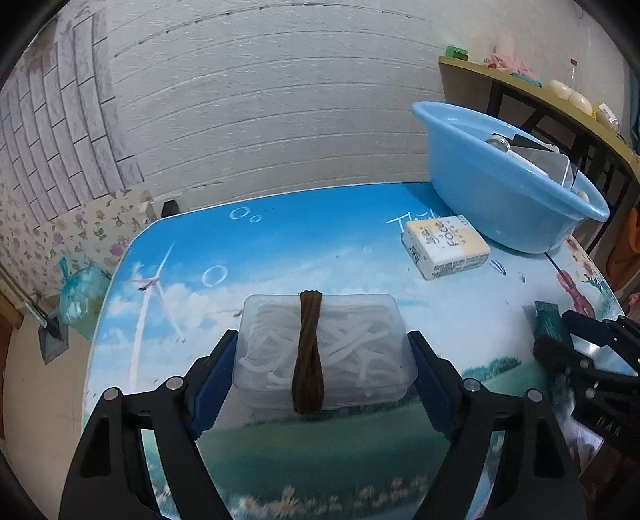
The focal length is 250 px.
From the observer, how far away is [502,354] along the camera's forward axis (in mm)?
128

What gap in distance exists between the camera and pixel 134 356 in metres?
0.132

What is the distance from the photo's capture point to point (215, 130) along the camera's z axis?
1.717ft

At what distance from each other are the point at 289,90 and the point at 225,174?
0.296 metres

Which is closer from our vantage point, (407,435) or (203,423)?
(203,423)

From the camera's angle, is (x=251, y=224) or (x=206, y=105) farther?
(x=206, y=105)

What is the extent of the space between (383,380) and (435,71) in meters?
0.804

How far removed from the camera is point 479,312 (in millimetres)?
152

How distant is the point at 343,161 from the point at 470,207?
0.567m

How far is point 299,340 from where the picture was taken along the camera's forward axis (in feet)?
0.321

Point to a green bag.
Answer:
(80,292)

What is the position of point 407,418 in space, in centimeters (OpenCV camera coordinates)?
(4.7, 8.2, 11.0)

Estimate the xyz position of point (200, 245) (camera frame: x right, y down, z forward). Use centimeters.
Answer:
(-11.1, -2.0, 20.6)

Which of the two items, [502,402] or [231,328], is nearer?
[502,402]

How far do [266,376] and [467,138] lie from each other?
19.4cm

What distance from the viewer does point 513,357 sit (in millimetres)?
125

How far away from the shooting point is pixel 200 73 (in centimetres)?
39.5

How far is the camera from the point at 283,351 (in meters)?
0.097
